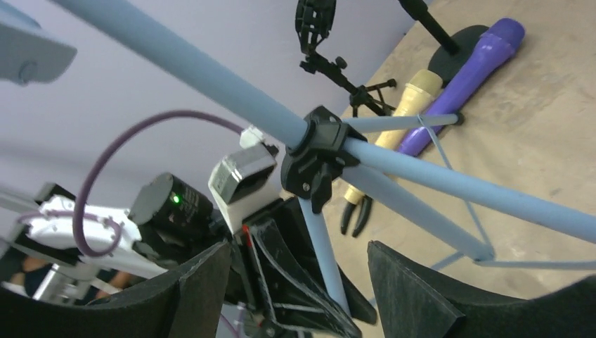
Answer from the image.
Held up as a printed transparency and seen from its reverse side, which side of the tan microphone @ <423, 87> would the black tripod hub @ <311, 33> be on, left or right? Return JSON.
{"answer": "right"}
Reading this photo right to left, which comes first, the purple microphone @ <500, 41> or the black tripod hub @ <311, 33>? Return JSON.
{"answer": "the purple microphone"}
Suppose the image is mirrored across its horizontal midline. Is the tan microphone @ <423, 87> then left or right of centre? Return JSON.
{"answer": "right"}
